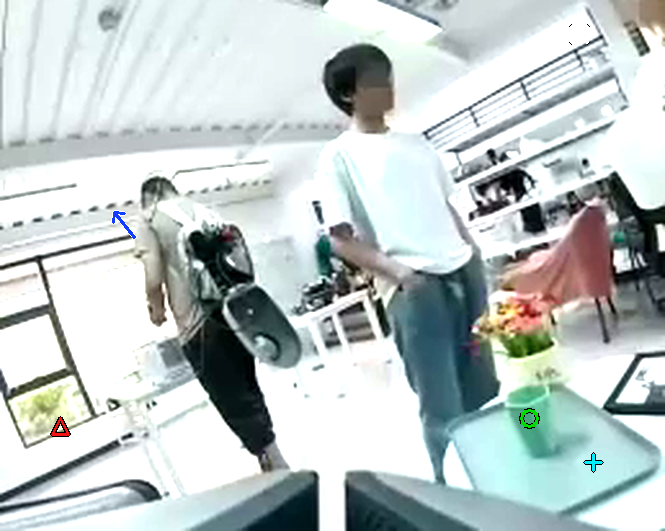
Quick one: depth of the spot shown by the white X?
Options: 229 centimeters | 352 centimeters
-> 352 centimeters
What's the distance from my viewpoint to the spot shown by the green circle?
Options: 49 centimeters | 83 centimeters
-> 49 centimeters
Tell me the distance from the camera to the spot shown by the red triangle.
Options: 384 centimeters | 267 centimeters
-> 384 centimeters
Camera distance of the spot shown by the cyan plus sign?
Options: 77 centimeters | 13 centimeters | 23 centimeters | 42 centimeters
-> 42 centimeters
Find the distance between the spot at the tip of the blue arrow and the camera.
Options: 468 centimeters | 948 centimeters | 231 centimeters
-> 468 centimeters
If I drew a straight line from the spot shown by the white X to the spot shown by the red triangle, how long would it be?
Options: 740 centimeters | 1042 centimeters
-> 740 centimeters
